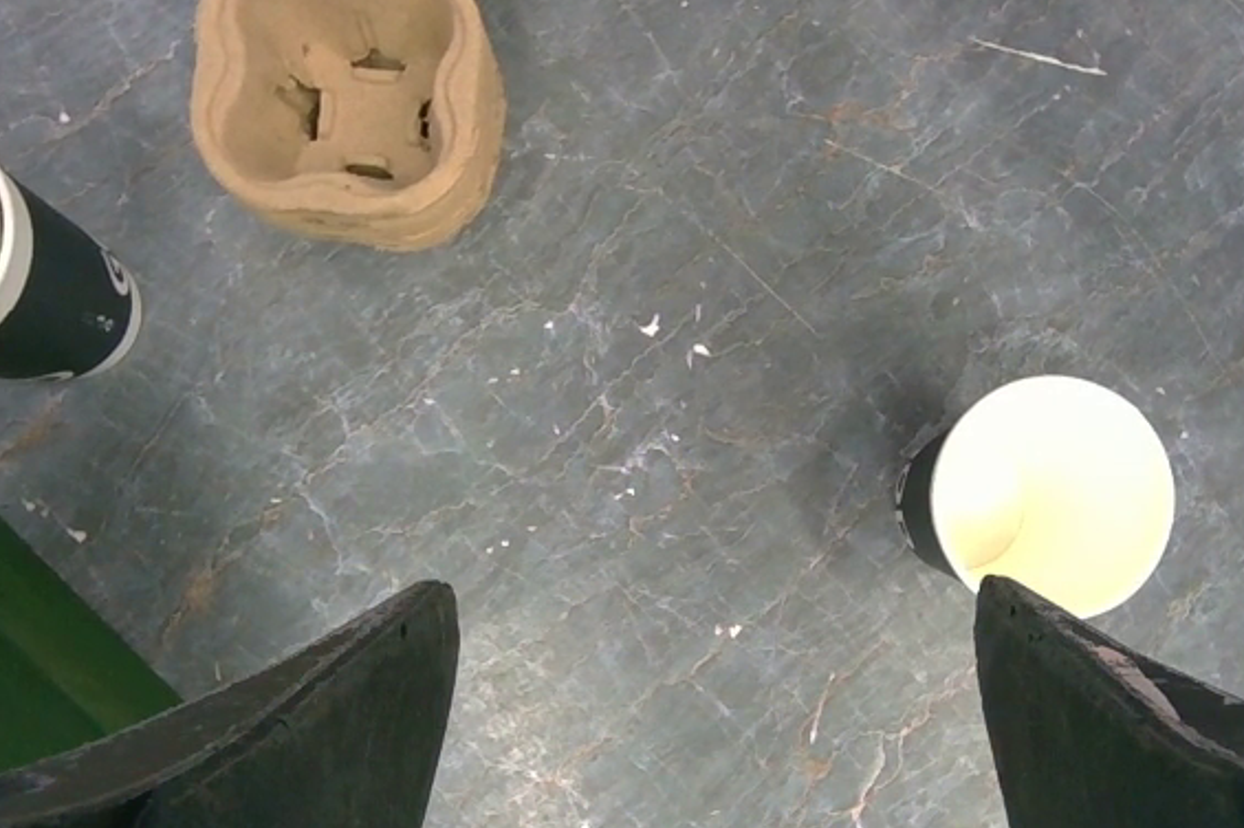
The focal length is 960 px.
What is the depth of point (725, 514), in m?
0.437
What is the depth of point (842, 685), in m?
0.437
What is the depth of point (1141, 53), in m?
0.464
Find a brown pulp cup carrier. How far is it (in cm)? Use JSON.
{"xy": [348, 106], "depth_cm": 39.0}
